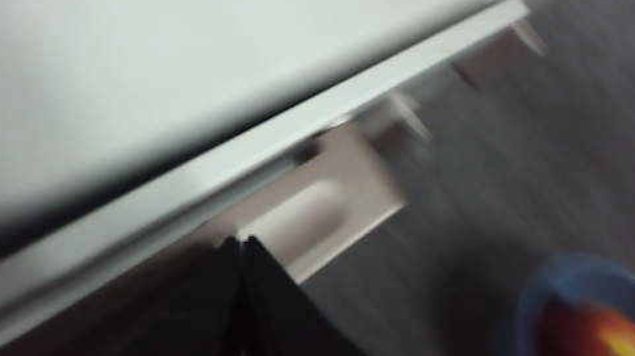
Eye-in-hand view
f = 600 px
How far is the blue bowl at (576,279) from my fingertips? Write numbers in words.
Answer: twenty-eight centimetres
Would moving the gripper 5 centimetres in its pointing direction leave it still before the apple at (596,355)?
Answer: yes
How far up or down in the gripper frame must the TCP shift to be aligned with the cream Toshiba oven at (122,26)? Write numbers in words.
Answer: four centimetres up
